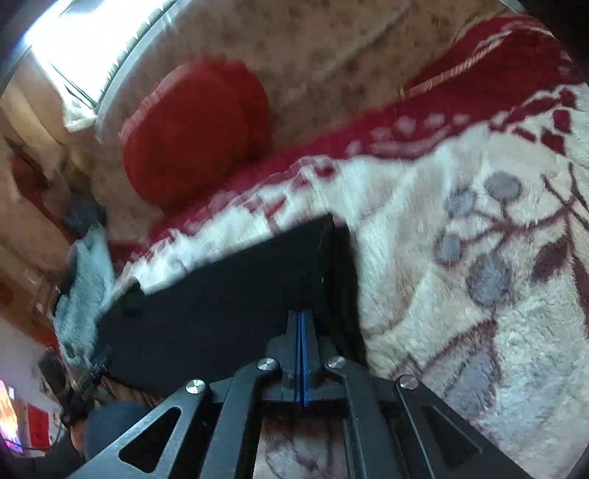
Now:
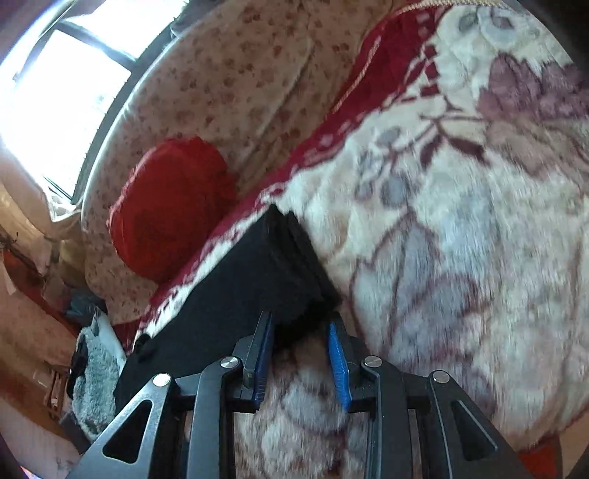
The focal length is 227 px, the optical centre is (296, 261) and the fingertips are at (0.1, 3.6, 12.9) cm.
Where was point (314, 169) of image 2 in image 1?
[385, 165]
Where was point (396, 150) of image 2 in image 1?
[512, 223]
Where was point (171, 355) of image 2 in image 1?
[163, 325]
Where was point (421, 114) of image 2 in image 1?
[545, 176]
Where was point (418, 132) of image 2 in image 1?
[543, 212]
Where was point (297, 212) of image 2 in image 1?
[350, 219]
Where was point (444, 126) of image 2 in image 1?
[572, 228]
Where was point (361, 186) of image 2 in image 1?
[446, 238]
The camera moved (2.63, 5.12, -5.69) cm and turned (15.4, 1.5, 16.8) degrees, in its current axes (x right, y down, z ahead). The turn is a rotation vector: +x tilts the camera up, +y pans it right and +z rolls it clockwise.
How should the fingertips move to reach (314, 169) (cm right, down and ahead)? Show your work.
In image 1: (385, 165)
Lens distortion: too large to triangulate
Depth ≈ 22.8 cm
Right of the camera ≈ 2.0 cm
Down from the camera ≈ -9.8 cm
From the fingertips = (right, down, depth) - fingertips = (2.0, -9.8, 22.8) - (0.1, 3.6, 12.9) = (1.9, -13.4, 9.9) cm
Would closing now pinch that exact spot? no
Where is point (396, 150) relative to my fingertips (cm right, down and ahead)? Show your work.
In image 1: (512, 223)
Lens distortion: too large to triangulate
Depth ≈ 14.2 cm
Right of the camera ≈ 7.4 cm
Down from the camera ≈ -8.1 cm
From the fingertips = (right, down, depth) - fingertips = (7.4, -8.1, 14.2) - (0.1, 3.6, 12.9) = (7.3, -11.7, 1.3) cm
Would closing now pinch that exact spot? no
